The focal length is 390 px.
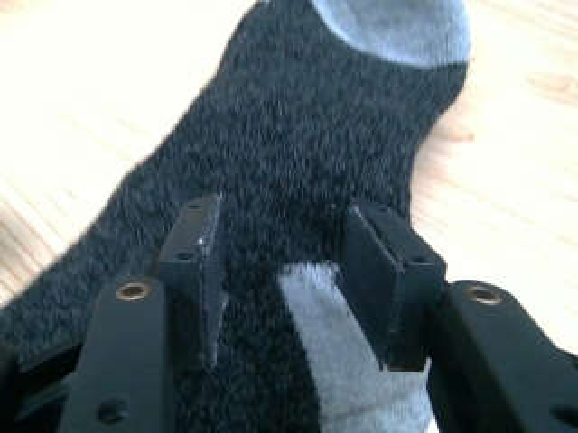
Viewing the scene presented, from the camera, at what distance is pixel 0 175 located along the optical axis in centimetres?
15.5

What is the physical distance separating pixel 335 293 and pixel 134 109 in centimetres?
13.3

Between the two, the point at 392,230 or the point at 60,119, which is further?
the point at 60,119

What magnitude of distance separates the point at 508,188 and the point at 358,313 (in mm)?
123

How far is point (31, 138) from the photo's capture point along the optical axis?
16.7cm

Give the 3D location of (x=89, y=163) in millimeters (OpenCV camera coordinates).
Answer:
(-87, -23, 163)

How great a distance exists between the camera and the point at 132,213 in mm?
134

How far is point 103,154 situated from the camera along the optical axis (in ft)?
0.548

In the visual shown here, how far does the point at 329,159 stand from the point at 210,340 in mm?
83

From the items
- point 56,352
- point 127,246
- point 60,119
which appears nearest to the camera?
point 56,352

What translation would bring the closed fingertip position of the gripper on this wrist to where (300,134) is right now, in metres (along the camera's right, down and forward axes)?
(0.006, -0.037, 0.036)

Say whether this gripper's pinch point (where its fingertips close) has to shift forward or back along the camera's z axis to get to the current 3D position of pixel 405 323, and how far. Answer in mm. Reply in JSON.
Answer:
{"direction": "back", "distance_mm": 38}

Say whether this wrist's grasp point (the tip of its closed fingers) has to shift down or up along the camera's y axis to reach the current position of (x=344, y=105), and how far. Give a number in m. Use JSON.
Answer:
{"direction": "up", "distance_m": 0.052}

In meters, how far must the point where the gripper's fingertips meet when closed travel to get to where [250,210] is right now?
0.023

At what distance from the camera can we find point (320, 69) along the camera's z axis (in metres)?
0.178

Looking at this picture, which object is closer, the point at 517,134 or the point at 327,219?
the point at 327,219

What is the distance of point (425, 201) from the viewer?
171mm

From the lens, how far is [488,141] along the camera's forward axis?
0.638 feet

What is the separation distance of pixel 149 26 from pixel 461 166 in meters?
0.183

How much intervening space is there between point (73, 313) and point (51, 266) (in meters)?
0.022

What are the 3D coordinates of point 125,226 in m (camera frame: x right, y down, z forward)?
(-0.056, 0.003, 0.131)

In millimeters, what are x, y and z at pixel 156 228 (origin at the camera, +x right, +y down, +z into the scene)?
(-45, 4, 130)

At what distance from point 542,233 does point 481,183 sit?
31 millimetres

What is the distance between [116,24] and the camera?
216 mm

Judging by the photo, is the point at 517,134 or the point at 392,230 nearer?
the point at 392,230

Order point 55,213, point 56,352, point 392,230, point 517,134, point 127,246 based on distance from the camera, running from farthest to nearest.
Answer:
point 517,134
point 55,213
point 127,246
point 392,230
point 56,352

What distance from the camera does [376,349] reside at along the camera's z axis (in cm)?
8.2
